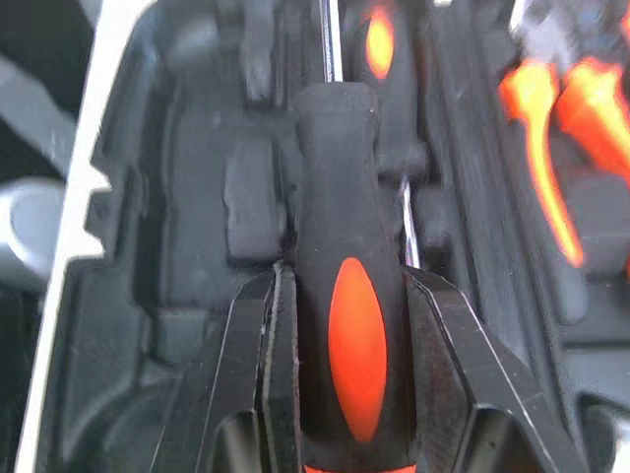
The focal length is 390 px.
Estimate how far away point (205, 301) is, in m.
0.147
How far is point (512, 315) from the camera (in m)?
0.124
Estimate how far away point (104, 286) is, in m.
0.140
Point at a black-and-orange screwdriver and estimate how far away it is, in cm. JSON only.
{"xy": [354, 365], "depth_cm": 7.5}
